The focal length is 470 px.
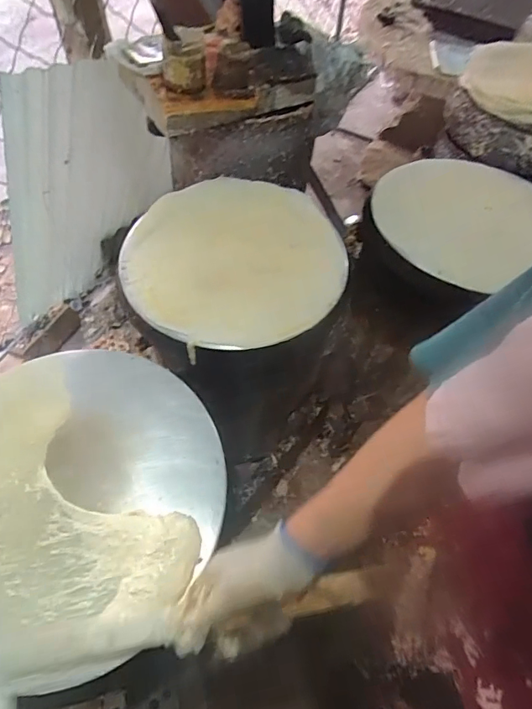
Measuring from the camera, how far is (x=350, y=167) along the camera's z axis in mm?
2256

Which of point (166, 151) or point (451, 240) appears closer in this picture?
point (451, 240)

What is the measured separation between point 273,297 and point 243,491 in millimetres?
529

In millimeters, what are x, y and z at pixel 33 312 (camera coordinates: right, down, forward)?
(-813, -153, 1578)

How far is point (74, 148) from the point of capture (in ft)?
3.66

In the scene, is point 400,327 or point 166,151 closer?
point 400,327

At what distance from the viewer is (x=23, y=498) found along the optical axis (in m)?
0.56

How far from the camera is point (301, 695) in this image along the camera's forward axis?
3.924ft

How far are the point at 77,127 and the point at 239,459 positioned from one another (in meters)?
0.88

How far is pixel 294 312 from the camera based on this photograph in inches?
29.77

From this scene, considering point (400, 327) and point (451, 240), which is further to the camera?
point (400, 327)

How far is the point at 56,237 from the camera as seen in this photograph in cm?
139.5

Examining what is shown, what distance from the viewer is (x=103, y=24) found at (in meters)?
1.46

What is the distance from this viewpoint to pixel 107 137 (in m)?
1.12

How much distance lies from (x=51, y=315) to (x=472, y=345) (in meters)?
1.51

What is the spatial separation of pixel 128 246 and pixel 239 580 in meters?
0.58

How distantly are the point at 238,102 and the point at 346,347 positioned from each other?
0.62 meters

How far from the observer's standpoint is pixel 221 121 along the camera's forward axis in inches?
35.80

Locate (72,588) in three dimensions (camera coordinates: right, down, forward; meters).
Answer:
(-0.210, 0.248, 0.523)

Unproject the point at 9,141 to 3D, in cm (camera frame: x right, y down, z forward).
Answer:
(-60.3, -50.3, 101.8)

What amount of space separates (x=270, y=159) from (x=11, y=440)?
0.77 meters

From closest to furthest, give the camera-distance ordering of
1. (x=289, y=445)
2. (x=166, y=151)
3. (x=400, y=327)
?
(x=400, y=327), (x=289, y=445), (x=166, y=151)

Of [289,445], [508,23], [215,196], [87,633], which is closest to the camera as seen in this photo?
[87,633]
